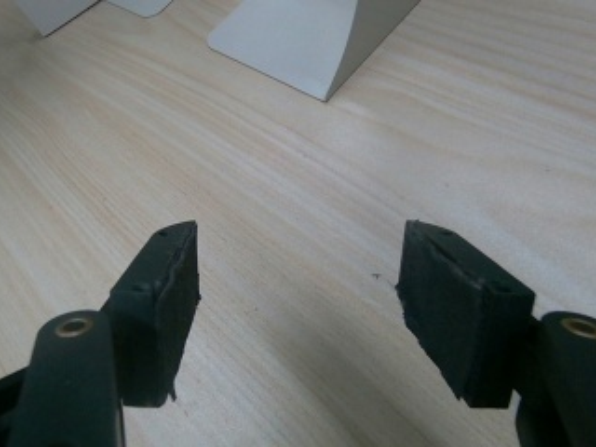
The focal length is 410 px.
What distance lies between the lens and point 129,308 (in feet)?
0.214

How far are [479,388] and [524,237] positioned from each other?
81 millimetres

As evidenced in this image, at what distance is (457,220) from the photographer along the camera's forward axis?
0.477 feet

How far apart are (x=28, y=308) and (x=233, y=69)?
0.143 m

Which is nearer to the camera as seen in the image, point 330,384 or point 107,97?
point 330,384

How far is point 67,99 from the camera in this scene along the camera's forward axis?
0.213 meters

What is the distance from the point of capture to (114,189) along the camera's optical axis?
180 millimetres

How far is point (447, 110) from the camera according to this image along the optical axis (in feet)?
0.544

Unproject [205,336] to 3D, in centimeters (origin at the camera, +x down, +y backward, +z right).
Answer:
(4.0, -14.2, -3.3)

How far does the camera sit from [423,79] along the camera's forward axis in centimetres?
17.5

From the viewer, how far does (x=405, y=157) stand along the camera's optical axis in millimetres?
160

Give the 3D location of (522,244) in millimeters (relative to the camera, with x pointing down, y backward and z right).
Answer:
(7, -138, 73)

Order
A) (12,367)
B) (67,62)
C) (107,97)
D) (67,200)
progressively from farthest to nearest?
(67,62) > (107,97) > (67,200) > (12,367)

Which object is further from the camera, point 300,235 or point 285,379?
point 300,235

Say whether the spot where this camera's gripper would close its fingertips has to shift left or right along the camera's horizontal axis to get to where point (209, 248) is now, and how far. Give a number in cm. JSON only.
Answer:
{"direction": "left", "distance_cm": 3.4}

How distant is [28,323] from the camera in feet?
0.514

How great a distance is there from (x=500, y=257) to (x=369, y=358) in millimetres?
54

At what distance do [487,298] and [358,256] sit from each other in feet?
0.252

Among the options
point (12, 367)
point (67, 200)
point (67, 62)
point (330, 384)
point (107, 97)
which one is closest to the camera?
point (330, 384)

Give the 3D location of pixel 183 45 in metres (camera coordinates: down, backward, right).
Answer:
(-0.096, -0.214, -0.062)

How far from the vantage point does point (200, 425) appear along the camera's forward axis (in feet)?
0.426

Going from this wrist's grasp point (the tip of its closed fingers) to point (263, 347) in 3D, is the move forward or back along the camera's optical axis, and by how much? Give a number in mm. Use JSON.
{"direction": "forward", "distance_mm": 25}

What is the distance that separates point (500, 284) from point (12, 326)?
0.585ft

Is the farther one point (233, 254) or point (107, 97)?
point (107, 97)

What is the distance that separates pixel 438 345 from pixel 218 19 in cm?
20.4

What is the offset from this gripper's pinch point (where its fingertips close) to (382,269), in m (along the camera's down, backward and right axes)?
(0.009, -0.030, 0.030)

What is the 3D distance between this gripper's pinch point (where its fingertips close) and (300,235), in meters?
0.041
